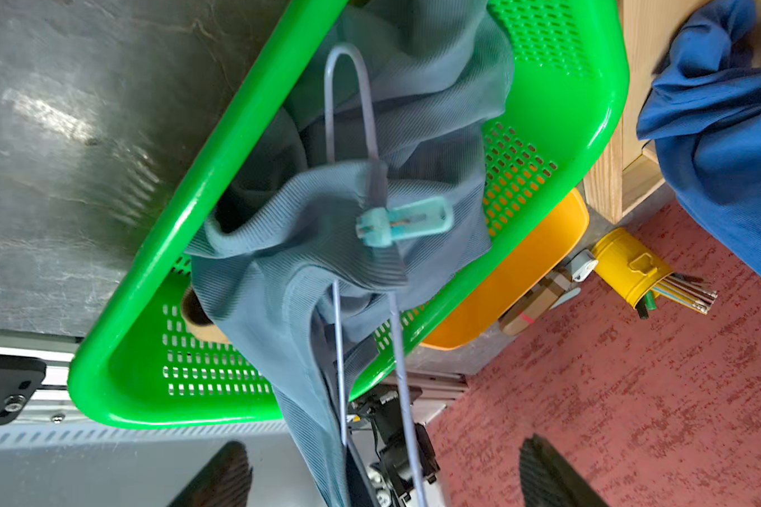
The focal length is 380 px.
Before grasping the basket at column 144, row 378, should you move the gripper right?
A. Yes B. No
B
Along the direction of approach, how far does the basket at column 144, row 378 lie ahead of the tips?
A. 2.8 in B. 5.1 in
B
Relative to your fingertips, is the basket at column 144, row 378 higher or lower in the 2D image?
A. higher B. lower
A
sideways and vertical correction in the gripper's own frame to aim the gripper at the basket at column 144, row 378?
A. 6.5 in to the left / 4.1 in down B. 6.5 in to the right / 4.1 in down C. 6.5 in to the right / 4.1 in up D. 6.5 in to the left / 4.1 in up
A
